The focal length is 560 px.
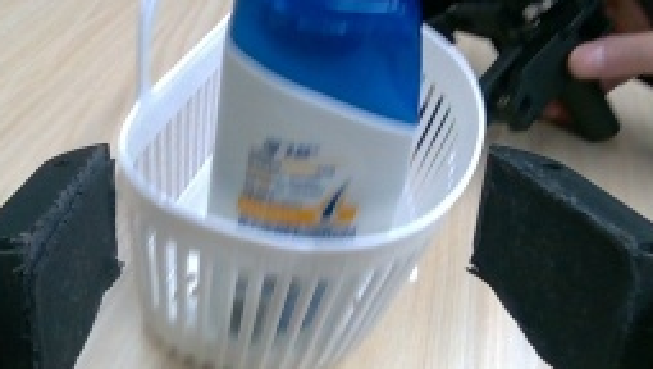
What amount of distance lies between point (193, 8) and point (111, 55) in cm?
9.1

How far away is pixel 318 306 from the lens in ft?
0.614

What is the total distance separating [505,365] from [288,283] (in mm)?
139

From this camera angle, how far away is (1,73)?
1.063 feet

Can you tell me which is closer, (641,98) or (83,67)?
(83,67)

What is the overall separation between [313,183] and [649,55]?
238 mm

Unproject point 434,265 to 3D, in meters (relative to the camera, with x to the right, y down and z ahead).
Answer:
(0.053, 0.040, 0.296)

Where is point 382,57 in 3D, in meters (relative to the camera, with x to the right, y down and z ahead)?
(0.015, -0.034, 0.150)

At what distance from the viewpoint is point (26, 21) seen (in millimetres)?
366

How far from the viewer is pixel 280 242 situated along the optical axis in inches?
6.23

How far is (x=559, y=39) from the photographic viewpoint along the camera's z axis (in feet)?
1.027

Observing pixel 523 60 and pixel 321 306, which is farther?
pixel 523 60

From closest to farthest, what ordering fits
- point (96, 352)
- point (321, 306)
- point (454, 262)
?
1. point (321, 306)
2. point (96, 352)
3. point (454, 262)

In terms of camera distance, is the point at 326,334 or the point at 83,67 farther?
the point at 83,67

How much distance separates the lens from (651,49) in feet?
1.027

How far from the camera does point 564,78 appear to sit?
0.323m

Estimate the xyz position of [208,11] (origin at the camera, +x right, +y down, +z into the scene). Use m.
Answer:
(-0.093, -0.137, 0.423)

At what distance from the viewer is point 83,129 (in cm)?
30.6

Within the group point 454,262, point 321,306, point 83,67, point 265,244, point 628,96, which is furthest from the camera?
point 628,96

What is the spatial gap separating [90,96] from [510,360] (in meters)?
0.270

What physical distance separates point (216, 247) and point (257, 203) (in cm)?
1.9

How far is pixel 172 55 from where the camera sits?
374mm
